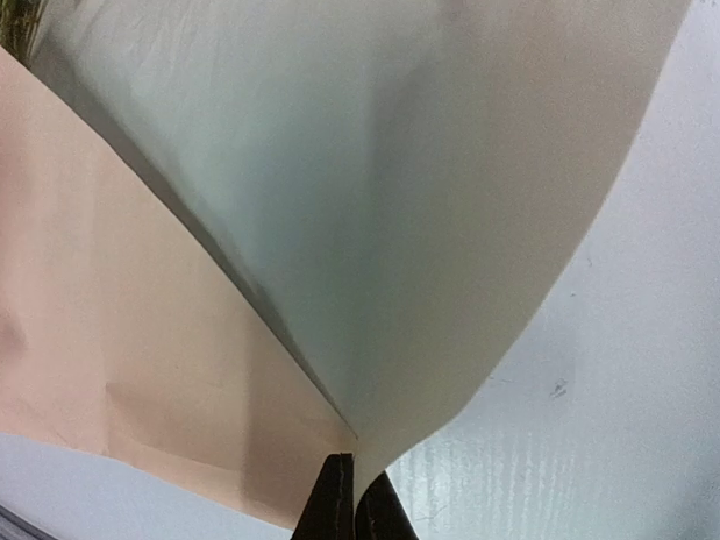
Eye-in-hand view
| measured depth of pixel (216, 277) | 13.5 centimeters. |
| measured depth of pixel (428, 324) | 12.7 centimeters. |
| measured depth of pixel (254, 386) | 13.6 centimeters. |
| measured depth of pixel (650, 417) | 11.7 centimeters. |
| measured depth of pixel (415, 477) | 13.3 centimeters. |
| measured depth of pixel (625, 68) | 11.0 centimeters. |
